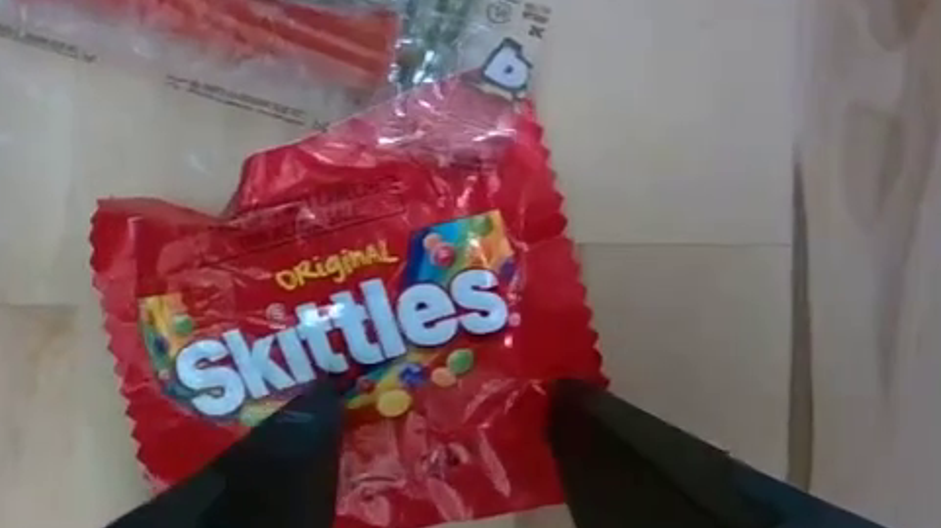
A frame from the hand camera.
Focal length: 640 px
Question: For a straight-on approach to the red packet at [382, 272], what lateral and vertical repositioning does the gripper need first? I need it in inches. Roughly is fine.
Answer: left by 1 in / up by 1 in

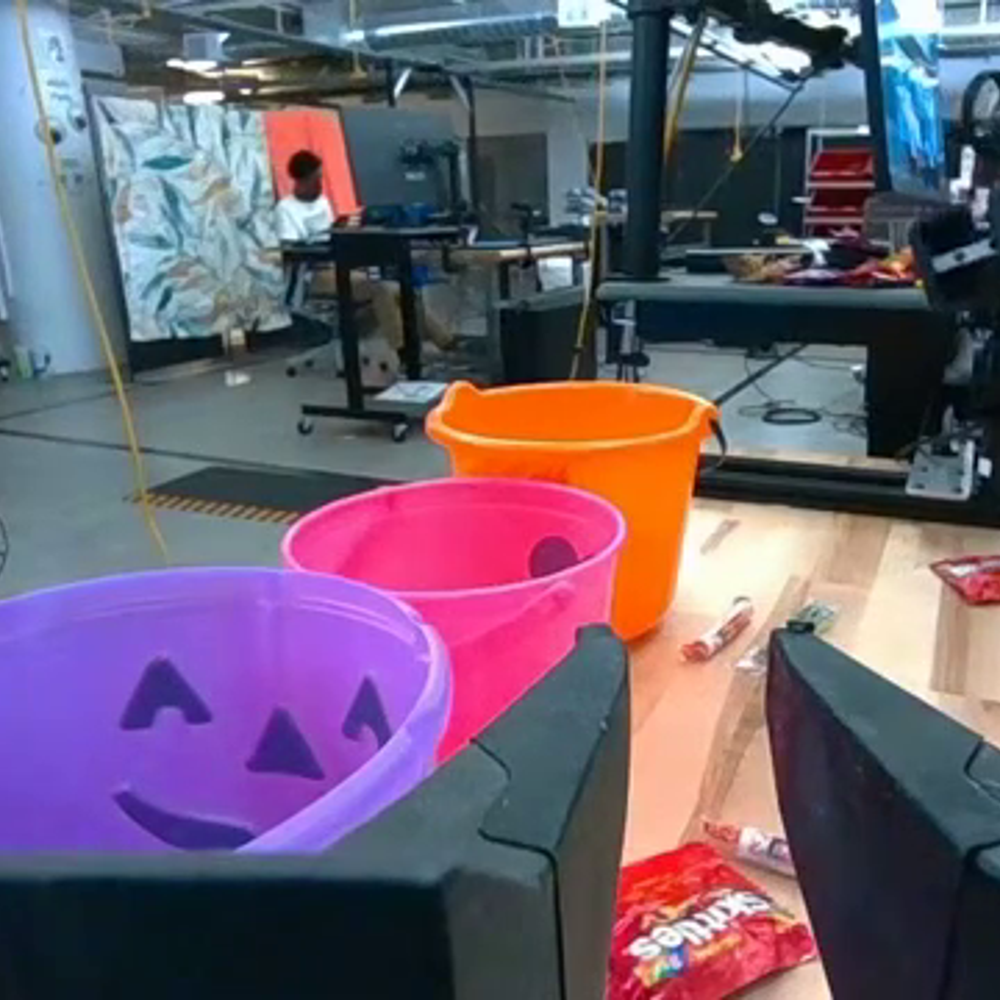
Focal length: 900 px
Question: For a straight-on approach to the purple bucket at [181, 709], what lateral and vertical repositioning does the gripper need first? I need it in inches. Roughly is fine.
Answer: left by 6 in / down by 4 in

